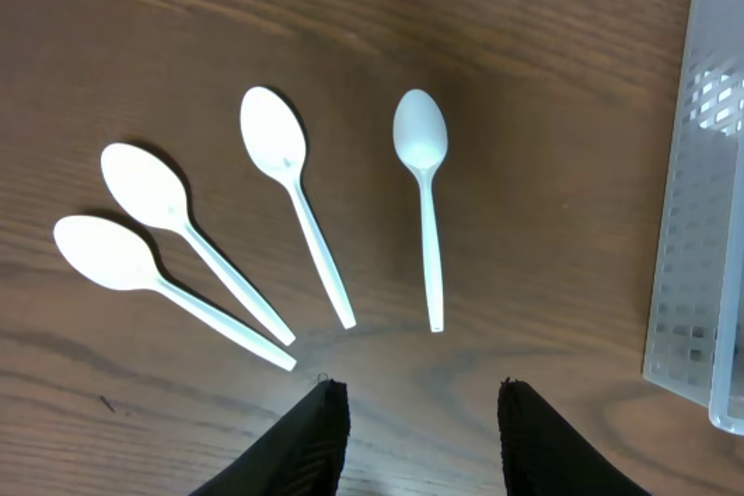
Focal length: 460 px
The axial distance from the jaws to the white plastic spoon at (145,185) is 8 in.
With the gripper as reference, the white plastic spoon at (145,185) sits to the left.
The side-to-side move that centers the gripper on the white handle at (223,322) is 5 in left.
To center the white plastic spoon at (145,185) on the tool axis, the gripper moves 7 in left and 1 in down.
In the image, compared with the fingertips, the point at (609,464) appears lower.
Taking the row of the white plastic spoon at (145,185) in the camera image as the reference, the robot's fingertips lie below it.
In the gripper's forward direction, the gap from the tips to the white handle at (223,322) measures 7 in.
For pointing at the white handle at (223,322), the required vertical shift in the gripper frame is down.
